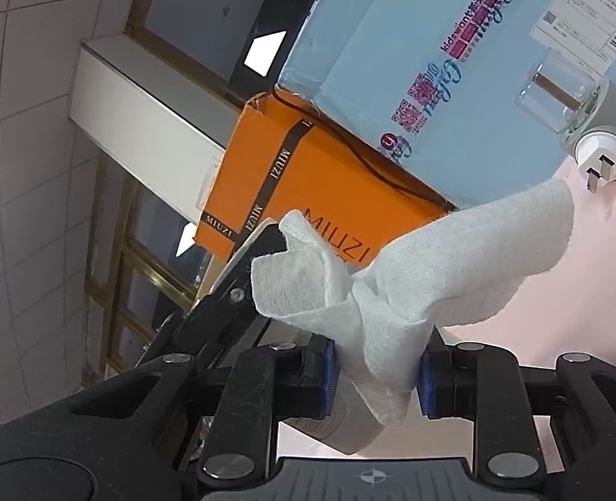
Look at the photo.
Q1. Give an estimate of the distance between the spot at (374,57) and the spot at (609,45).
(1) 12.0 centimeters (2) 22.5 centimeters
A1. 2

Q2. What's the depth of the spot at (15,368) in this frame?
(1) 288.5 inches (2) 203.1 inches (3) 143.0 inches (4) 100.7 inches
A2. 3

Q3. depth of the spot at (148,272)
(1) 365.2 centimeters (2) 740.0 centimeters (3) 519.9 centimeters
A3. 1

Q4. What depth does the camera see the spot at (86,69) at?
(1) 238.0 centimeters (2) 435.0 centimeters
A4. 1

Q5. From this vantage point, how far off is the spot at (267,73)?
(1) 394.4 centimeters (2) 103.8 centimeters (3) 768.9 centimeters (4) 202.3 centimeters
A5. 1

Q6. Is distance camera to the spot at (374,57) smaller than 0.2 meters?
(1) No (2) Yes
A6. 1

